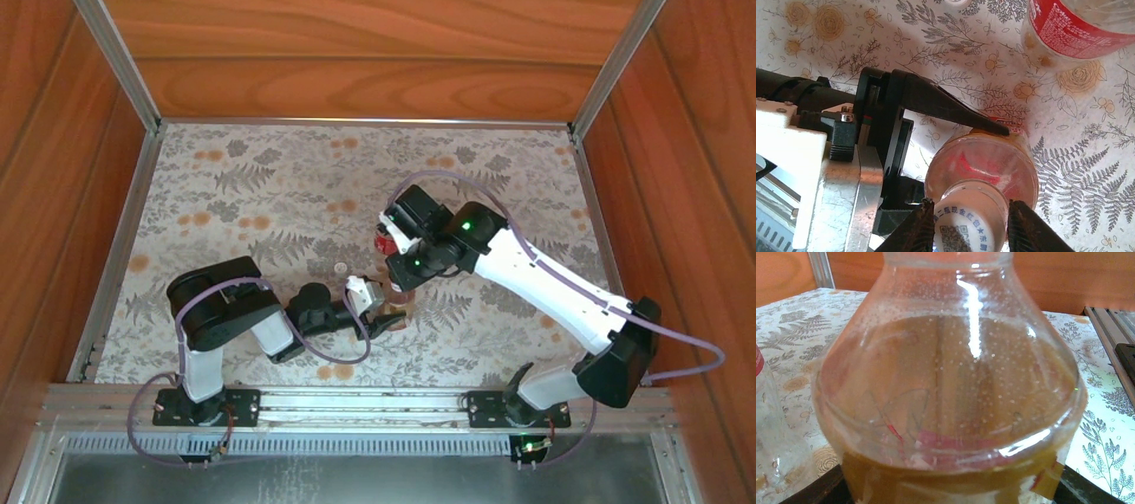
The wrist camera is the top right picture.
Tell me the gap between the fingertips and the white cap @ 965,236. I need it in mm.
8 mm
